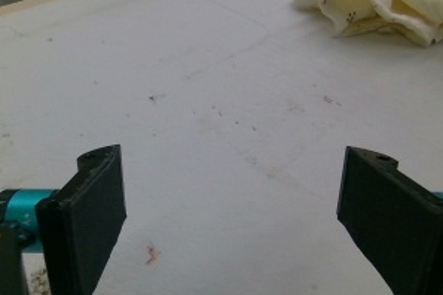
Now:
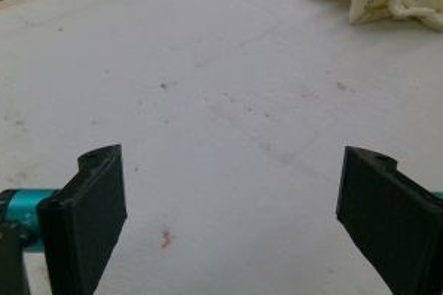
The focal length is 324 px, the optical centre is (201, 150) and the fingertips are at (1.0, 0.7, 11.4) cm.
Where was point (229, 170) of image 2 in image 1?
[216, 184]
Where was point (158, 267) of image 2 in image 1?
[142, 284]
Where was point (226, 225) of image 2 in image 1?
[212, 241]
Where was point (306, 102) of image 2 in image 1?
[293, 115]
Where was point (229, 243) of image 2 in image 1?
[214, 259]
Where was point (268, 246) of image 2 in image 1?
[253, 262]
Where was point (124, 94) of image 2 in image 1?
[112, 106]
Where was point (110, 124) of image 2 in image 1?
[98, 137]
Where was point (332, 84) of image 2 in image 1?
[319, 98]
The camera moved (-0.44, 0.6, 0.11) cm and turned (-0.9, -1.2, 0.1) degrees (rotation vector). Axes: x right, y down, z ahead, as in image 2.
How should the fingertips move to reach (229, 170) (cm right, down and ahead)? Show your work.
In image 1: (216, 184)
Lens distortion: small
Without the rotation = (216, 184) rotated by (0.9, 1.2, -0.1) degrees = (223, 179)
Disparity in y = 179 - 170 = 9 px, too small to triangulate
Depth ≈ 21.1 cm
Right of the camera = (x - centre x) · depth / focal length = (229 - 201) · 21.1 / 324 = 1.8 cm
Down from the camera = (y - centre y) · depth / focal length = (170 - 150) · 21.1 / 324 = 1.3 cm
From the fingertips = (right, down, depth) - fingertips = (1.8, 1.3, 21.1) - (1.0, 0.7, 11.4) = (0.8, 0.6, 9.7) cm
Is that point where the fingertips would close? no
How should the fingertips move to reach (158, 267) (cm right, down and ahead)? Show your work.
In image 1: (142, 284)
Lens distortion: small
Without the rotation = (142, 284) rotated by (0.9, 1.2, -0.1) degrees = (150, 278)
Disparity in y = 278 - 267 = 11 px
Pixels from centre = 278 - 150 = 128 px
Depth = (focal length · move down - pixels from centre · move ahead) / disparity = (324 · 0.6 - 128 · 0.11) / 11 = (194.4 - 14.08) / 11 = 180.32 / 11 = 16.4 cm
Right of the camera = (x - centre x) · depth / focal length = (158 - 201) · 16.4 / 324 = -2.2 cm
Down from the camera = (y - centre y) · depth / focal length = (267 - 150) · 16.4 / 324 = 5.9 cm
From the fingertips = (right, down, depth) - fingertips = (-2.2, 5.9, 16.4) - (1.0, 0.7, 11.4) = (-3.2, 5.2, 5.0) cm
Is that point where the fingertips would close? no
